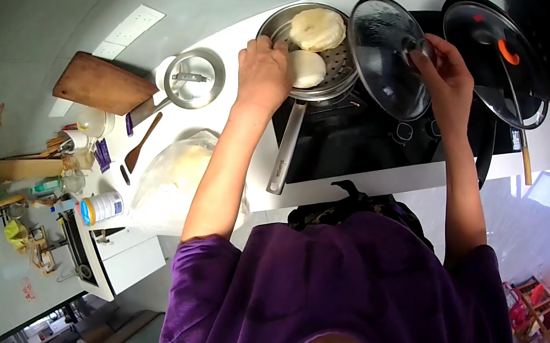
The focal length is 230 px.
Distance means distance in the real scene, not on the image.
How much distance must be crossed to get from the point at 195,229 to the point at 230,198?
0.211 feet

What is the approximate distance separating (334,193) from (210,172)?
0.547m

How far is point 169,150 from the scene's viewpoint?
1.928ft

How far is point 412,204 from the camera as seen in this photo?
4.136 feet

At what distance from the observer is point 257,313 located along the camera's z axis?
19.1cm

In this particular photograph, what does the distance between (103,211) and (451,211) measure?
1131 millimetres

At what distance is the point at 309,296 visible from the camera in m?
0.200

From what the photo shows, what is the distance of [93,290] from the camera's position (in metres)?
1.200

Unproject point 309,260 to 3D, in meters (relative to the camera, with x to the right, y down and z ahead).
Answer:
(0.040, 0.099, 0.245)

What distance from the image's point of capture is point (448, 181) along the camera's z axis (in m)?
0.284

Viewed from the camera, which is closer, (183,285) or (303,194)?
(183,285)

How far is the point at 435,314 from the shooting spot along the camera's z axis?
0.146m

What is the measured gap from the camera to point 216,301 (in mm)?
209

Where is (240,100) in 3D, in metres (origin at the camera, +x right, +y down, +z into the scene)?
(-0.042, -0.092, 0.285)

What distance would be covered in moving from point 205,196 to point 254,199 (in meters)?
0.371

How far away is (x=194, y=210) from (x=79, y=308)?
620.8cm

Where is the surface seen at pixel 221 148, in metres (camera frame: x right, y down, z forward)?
(-0.069, -0.031, 0.294)

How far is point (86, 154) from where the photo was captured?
3.163 ft

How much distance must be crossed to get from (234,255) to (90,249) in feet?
4.886
